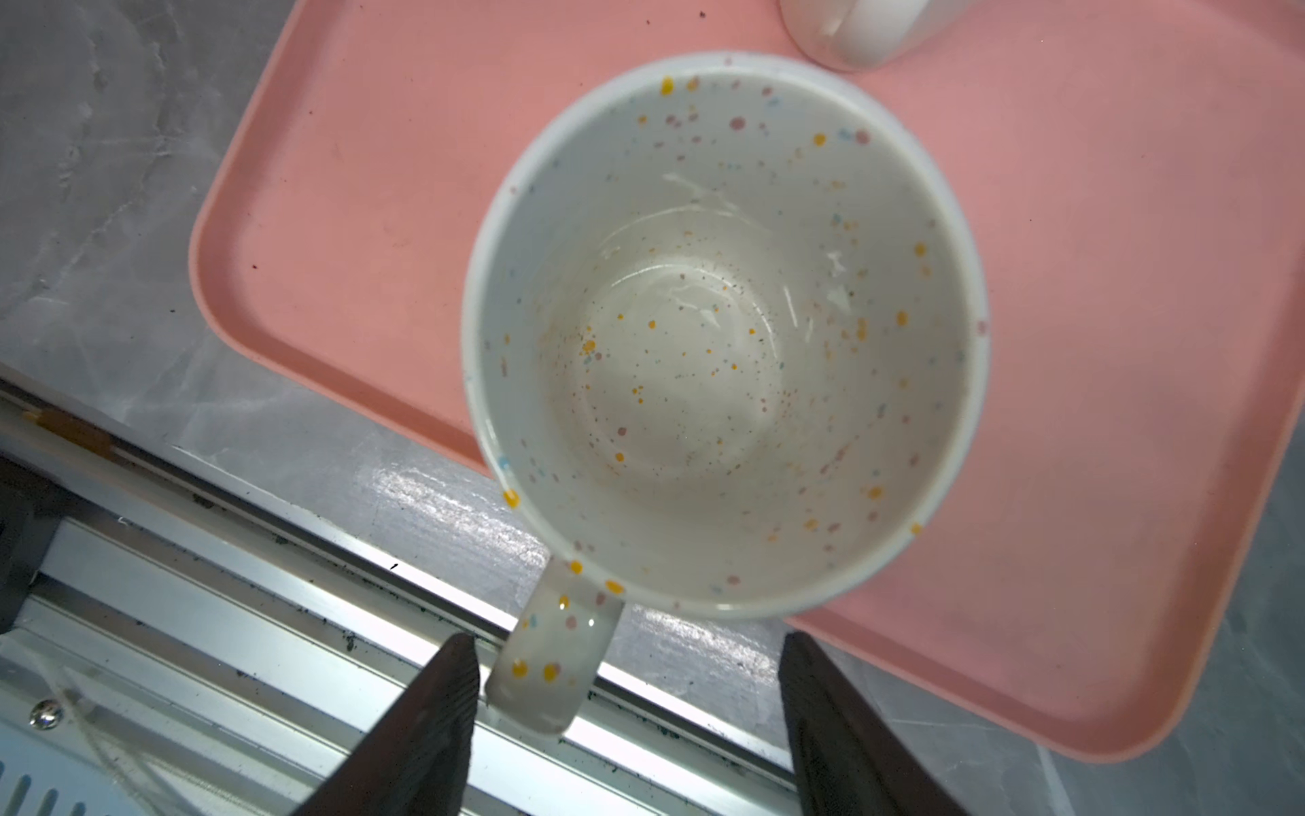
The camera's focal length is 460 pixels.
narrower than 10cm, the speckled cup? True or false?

true

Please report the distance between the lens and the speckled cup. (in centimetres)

approx. 16.0cm

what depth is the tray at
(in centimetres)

approx. 17.5cm

